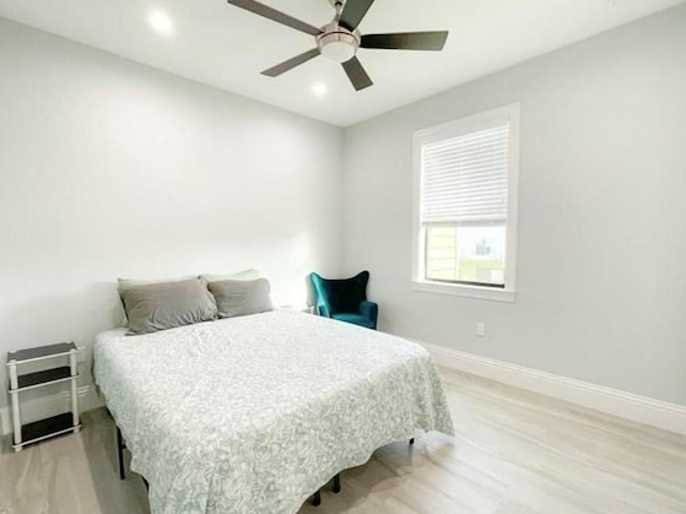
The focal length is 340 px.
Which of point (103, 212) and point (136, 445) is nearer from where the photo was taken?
point (136, 445)

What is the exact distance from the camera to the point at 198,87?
10.5 feet

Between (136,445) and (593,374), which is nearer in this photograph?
(136,445)

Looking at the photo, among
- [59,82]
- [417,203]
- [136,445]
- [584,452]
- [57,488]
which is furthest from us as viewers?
[417,203]

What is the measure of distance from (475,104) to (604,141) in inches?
44.3

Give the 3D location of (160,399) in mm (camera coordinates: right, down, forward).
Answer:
(-811, 631, 1484)

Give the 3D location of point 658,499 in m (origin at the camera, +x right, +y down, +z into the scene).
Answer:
(1.59, 1.23, 1.73)

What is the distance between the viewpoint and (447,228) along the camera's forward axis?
3569 mm

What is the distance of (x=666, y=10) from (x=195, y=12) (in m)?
3.11

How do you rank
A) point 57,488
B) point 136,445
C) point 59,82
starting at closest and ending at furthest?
point 136,445
point 57,488
point 59,82

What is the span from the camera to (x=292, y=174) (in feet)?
13.1

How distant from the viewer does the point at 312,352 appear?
2.08 meters

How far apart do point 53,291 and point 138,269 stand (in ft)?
1.89

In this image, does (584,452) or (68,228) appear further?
(68,228)

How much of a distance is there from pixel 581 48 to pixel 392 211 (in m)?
2.14

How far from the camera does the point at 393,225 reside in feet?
13.2

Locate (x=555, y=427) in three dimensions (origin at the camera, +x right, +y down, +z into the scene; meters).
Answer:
(1.48, 1.19, 2.37)

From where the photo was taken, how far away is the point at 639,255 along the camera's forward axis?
2.41 m

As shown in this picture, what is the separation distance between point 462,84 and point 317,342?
2786 mm

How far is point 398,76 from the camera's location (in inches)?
123

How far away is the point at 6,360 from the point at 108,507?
1409mm

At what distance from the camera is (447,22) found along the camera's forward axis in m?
2.37

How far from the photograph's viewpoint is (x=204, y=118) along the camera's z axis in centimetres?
326
